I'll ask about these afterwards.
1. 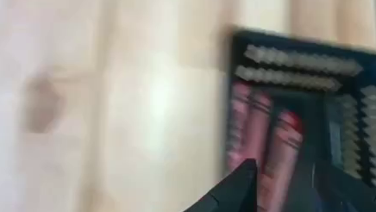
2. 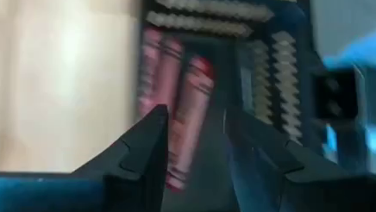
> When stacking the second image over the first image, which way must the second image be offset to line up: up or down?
Down.
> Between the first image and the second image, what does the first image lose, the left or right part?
Right.
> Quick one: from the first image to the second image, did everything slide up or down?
Up.
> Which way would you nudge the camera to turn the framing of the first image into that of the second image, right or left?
Right.
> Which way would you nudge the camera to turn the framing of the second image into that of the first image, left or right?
Left.
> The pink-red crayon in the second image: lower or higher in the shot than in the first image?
Higher.
